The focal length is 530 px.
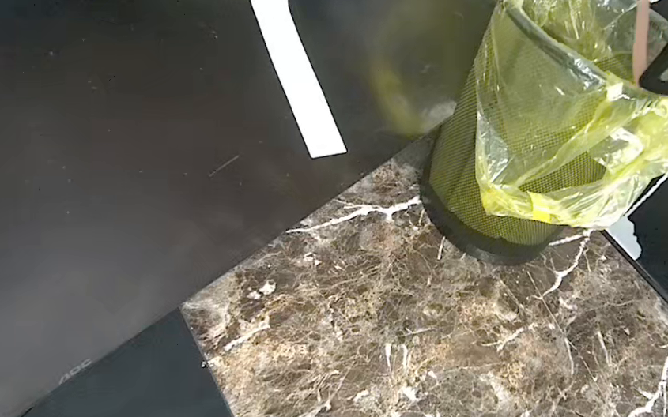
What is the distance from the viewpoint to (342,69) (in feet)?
0.894

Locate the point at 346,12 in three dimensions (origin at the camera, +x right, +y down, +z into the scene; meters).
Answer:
(0.008, -0.084, 0.245)

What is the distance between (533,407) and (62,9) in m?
0.496

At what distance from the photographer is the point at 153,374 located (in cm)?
45.3

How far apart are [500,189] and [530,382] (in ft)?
0.652

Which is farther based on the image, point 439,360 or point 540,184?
point 439,360

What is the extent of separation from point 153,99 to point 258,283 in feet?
1.150

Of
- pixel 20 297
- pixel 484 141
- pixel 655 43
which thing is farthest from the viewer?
pixel 484 141

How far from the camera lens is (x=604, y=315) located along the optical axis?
1.959 feet

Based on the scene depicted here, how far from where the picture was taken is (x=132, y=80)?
190 mm

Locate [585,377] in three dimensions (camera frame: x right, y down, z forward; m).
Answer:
(0.275, 0.175, 0.536)

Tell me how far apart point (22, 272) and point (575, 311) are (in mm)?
552

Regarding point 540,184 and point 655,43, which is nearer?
point 655,43

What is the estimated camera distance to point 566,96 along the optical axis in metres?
0.416

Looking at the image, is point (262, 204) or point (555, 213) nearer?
point (262, 204)

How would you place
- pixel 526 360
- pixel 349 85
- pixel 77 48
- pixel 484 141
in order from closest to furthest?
pixel 77 48, pixel 349 85, pixel 484 141, pixel 526 360

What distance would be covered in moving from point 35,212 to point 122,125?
3.7cm

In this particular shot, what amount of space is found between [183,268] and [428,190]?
418 mm

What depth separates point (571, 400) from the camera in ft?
1.689

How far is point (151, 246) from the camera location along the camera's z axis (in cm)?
25.6

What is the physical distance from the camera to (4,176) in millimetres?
181

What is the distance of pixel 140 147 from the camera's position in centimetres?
21.2

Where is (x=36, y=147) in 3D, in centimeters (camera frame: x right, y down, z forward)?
(-8.4, -1.7, 18.2)
